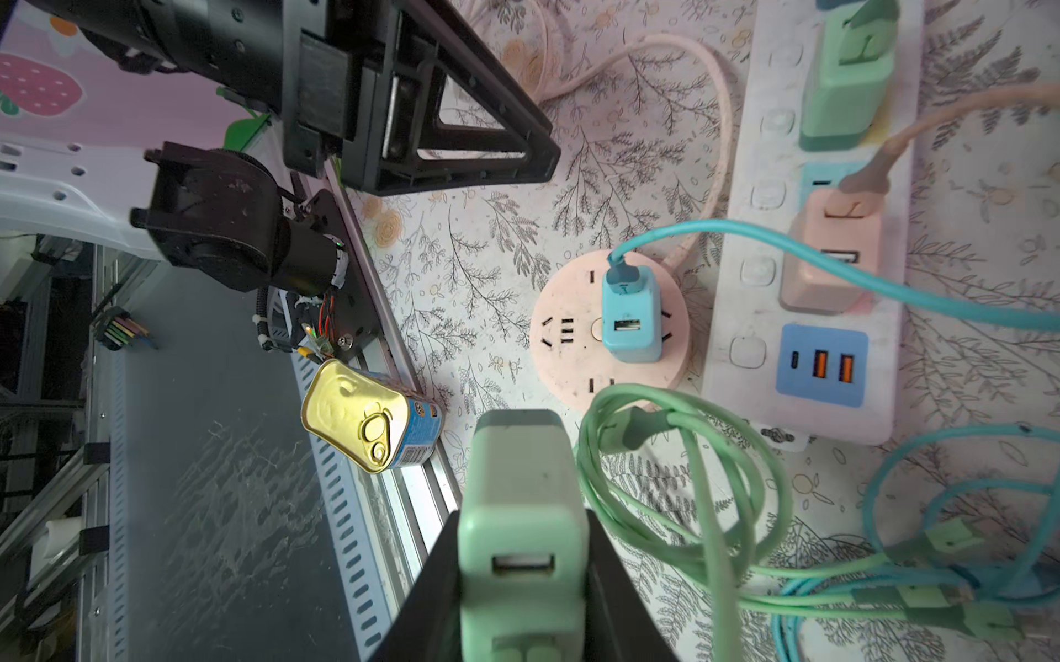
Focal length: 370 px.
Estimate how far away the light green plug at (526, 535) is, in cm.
7.1
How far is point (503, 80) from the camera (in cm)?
18.7
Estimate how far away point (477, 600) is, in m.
0.07
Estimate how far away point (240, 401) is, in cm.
42.4
